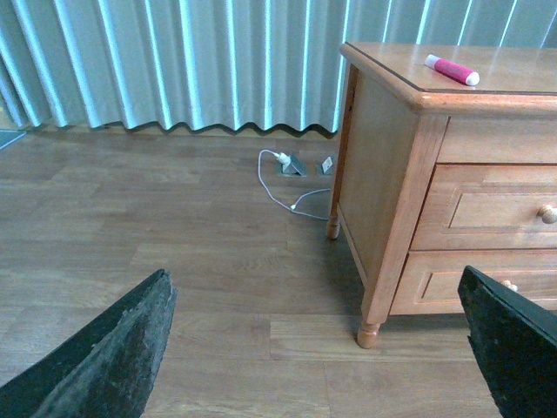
Someone sharing the camera's viewpoint is told to glance toward the top drawer at pixel (474, 139). With 12 o'clock straight ahead, should they glance nearer 9 o'clock or 3 o'clock?
3 o'clock
Which side of the top drawer at pixel (474, 139) do I nudge, right or left, so it ends up closer to the middle of the image?
right
